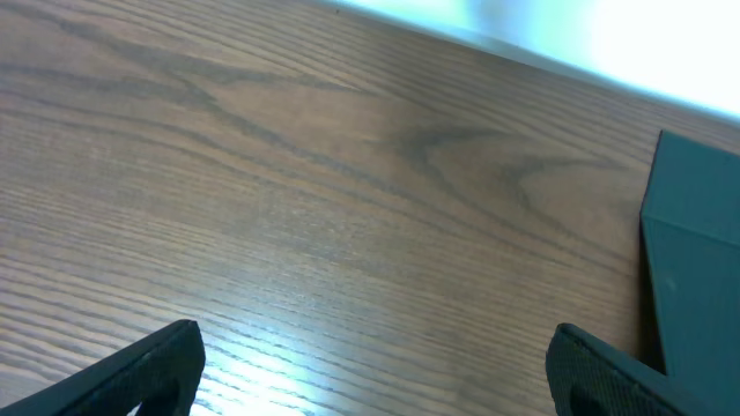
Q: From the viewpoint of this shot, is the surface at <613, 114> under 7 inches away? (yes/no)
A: no
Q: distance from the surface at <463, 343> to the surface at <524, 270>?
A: 3 inches
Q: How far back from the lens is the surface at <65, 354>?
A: 11 inches
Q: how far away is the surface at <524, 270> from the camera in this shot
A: 12 inches
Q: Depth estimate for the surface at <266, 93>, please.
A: 12 inches
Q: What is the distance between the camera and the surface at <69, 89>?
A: 12 inches
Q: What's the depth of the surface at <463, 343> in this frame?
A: 12 inches
